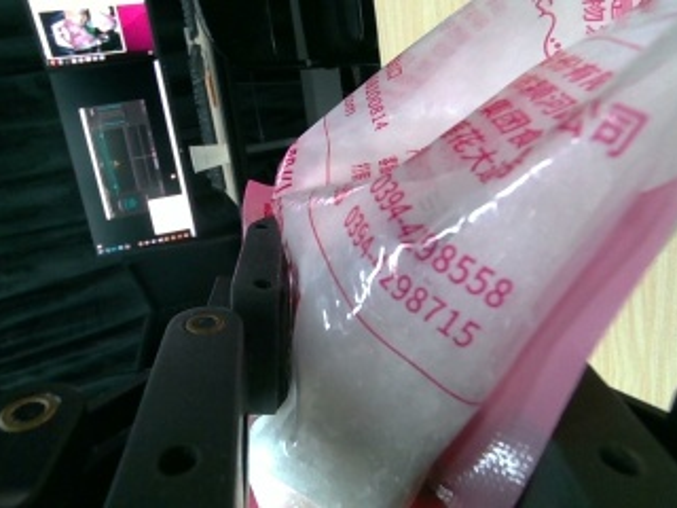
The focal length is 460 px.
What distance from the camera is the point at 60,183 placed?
1956mm

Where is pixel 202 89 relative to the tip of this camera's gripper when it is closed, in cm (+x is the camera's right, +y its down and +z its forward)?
(-44.6, -53.4, 134.9)

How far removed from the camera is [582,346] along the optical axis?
6.3 centimetres

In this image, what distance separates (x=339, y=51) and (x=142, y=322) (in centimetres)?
161.9

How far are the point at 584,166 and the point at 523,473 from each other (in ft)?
0.137

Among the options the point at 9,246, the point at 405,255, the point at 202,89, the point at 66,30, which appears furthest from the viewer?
the point at 9,246

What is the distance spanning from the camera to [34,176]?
1.932 m

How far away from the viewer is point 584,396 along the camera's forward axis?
0.066 meters

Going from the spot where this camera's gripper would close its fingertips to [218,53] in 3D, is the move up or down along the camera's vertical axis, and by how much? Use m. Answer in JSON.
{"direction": "up", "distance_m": 0.498}

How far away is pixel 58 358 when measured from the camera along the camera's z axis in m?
2.126

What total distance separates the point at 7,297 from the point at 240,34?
173.4 cm

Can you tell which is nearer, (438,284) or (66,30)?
(438,284)

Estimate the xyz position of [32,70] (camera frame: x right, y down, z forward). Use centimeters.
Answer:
(-128.9, -77.3, 184.3)

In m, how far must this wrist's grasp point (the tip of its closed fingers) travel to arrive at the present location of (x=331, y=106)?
1.672

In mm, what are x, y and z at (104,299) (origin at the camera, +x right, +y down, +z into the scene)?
(-1110, 216, 2106)

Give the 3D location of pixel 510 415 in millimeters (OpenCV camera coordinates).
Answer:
(24, 23, 66)

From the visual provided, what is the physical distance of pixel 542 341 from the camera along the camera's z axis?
0.066 meters

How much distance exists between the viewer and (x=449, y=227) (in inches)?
2.71

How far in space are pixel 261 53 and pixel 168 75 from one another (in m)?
0.714

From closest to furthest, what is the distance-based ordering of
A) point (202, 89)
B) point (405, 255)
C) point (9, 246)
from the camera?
point (405, 255) < point (202, 89) < point (9, 246)

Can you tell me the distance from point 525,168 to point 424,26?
15.38 inches

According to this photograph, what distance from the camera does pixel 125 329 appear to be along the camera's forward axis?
215.6cm

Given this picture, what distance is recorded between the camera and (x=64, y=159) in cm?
193.8

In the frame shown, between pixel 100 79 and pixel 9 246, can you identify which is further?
pixel 9 246

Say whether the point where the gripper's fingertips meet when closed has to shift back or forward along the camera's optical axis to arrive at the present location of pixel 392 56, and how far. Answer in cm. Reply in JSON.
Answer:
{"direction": "forward", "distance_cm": 35.6}

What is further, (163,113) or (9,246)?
(9,246)

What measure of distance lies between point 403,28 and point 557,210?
0.430 metres
